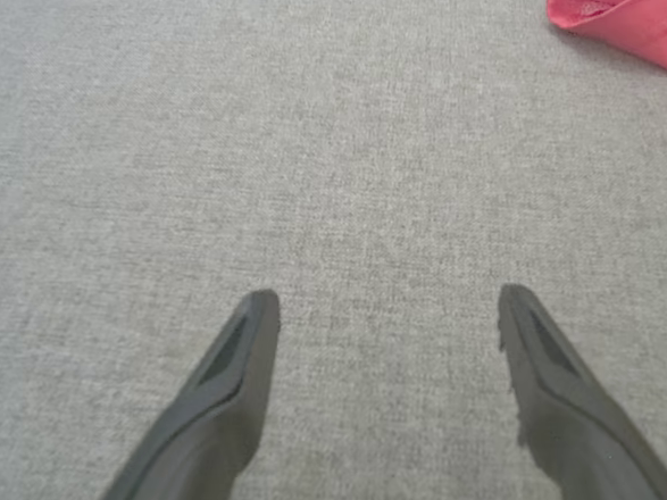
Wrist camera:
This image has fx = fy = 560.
Question: Relative to the camera, is the spot at (1, 372) farther off than the spot at (420, 84)?
Answer: No

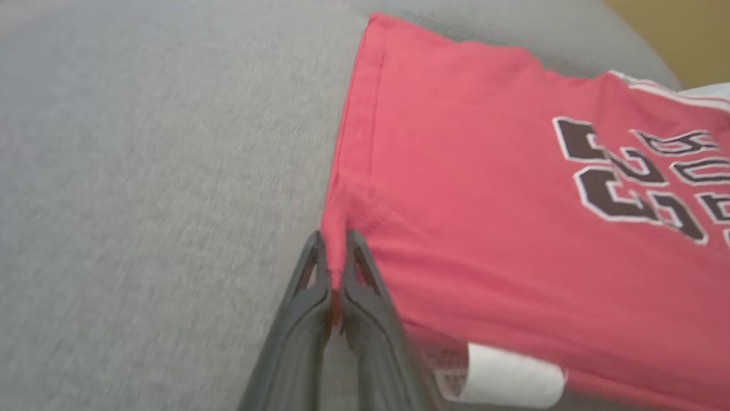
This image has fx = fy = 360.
Question: Relative to the camera, is the spot at (47, 227) farther off than the garment located at (527, 222)?
Answer: No

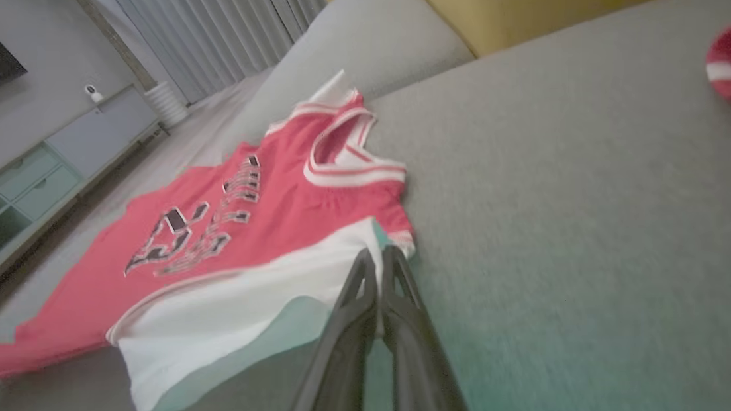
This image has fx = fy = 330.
Question: Relative to the camera, is the garment located at (231, 230) farther off than the spot at (215, 52)?
Answer: No

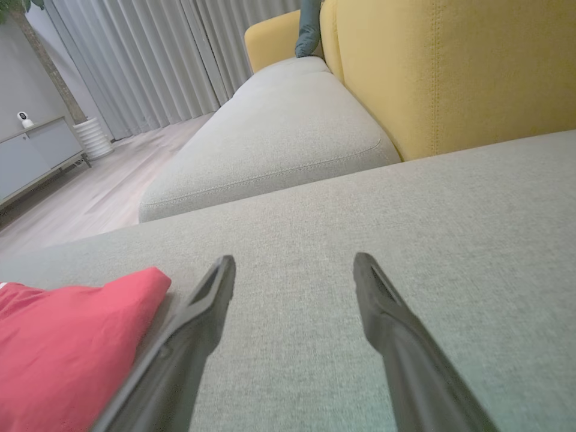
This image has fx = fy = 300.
Question: Relative to the camera, is the spot at (184, 71) farther off than the yellow backrest located at (476, 66)?
Answer: Yes

